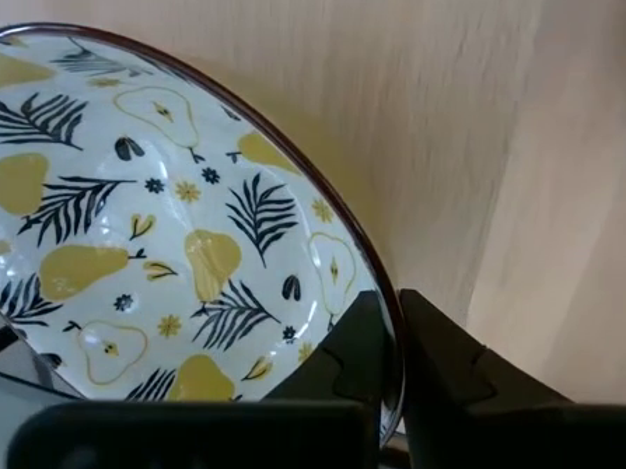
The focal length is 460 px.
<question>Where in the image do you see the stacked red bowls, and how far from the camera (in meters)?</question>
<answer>not in view</answer>
<question>Give a pixel on the patterned bowl, and its distance along the optical axis in meters.</question>
<answer>(x=135, y=230), 0.158 m</answer>
